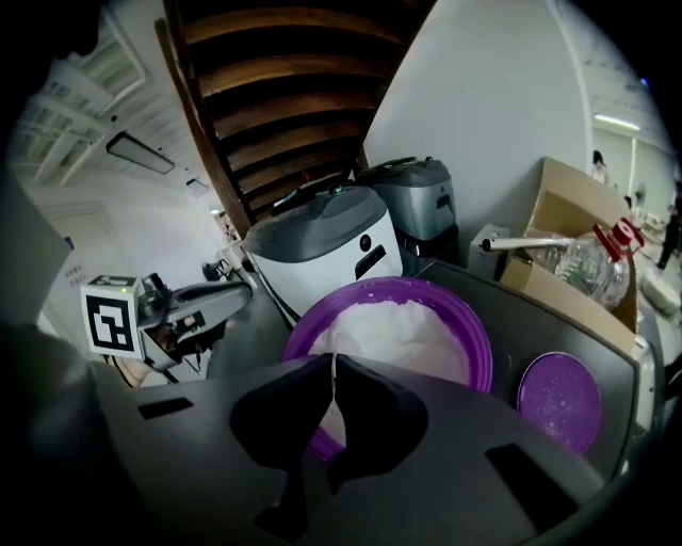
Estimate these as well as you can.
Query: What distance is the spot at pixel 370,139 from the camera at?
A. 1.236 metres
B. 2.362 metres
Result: A.
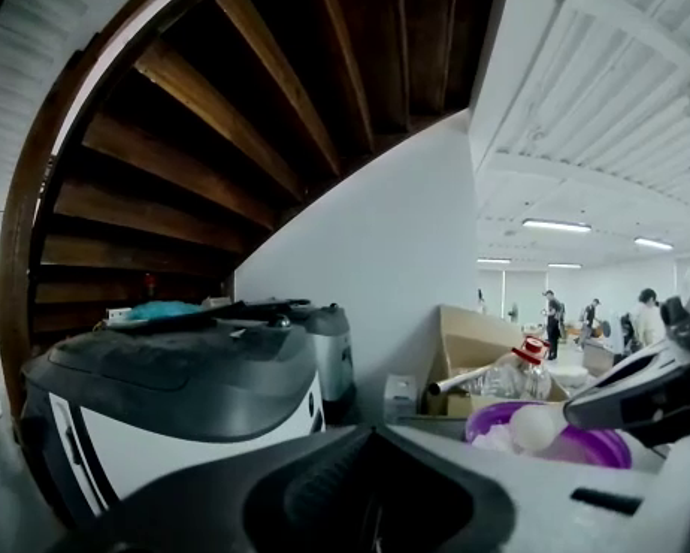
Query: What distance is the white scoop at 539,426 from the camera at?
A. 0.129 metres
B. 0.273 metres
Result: A.
